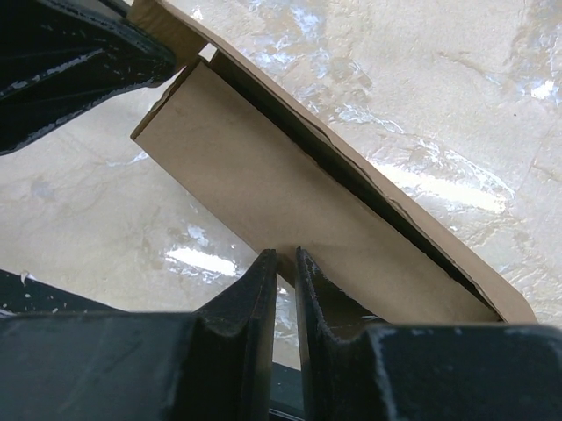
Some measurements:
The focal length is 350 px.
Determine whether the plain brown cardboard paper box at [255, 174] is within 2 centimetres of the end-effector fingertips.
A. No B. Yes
A. No
